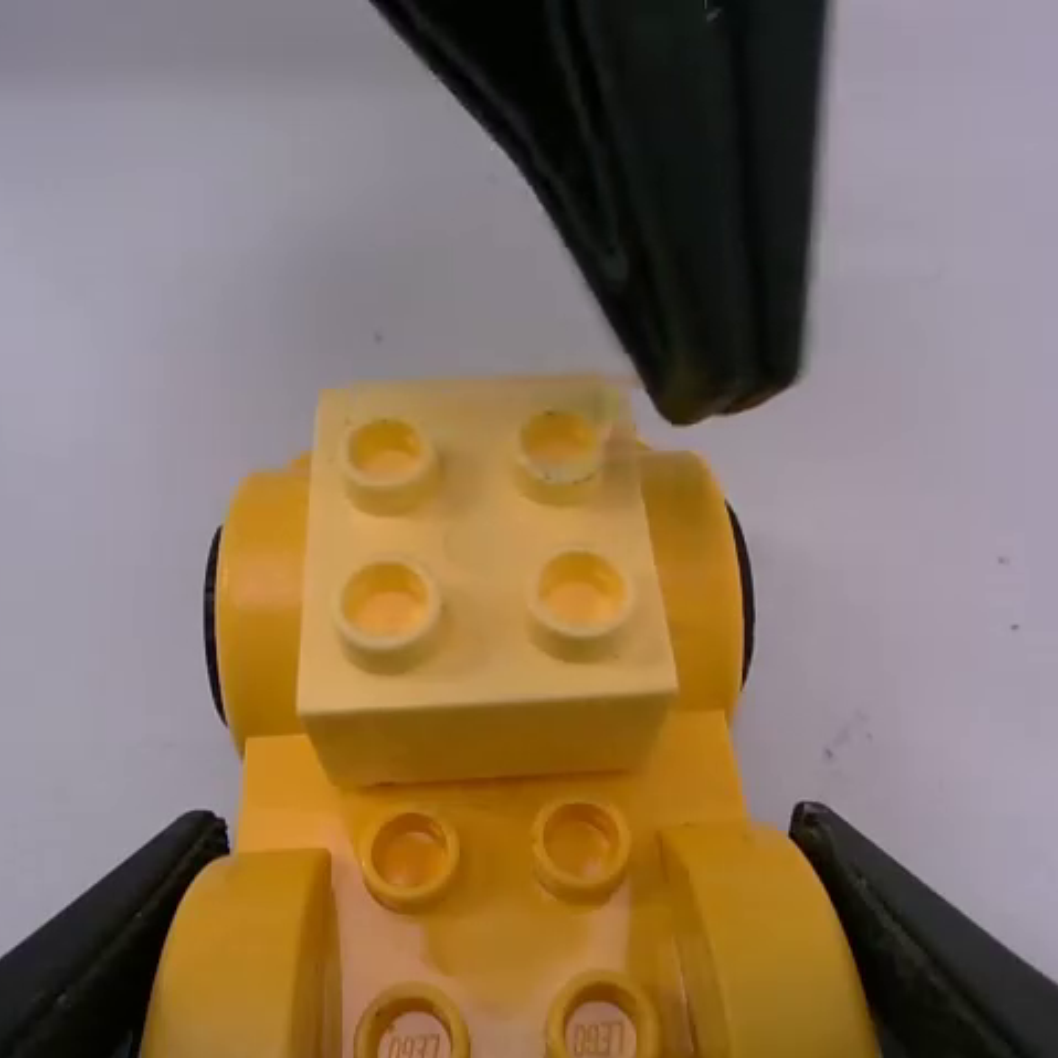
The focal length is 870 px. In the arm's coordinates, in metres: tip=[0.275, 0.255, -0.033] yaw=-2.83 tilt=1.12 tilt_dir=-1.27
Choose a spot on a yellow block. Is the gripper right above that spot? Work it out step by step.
Yellow block: at (482, 628)
Where the gripper would land: (503, 857)
Offset right in the image ≈ -0.002 m
Offset up in the image ≈ 0.009 m
Image right, in the arm's axes = (cos(yaw), sin(yaw)) = (cos(-2.83), sin(-2.83)) = (-0.952, -0.307)
Image up, in the arm's axes = (-sin(yaw), cos(yaw)) = (0.307, -0.952)
Move = offset right × image right + offset up × image up = -0.002 × (-0.952, -0.307) + 0.009 × (0.307, -0.952) = (0.005, -0.008) m
Target = tip + move = (0.275, 0.255) + (0.005, -0.008) = (0.280, 0.247) m
Distance to move = √(0.005² + (-0.008)²) = 0.009 m
Lined up (within 0.02 m)? 0.009 < 0.02, so yes
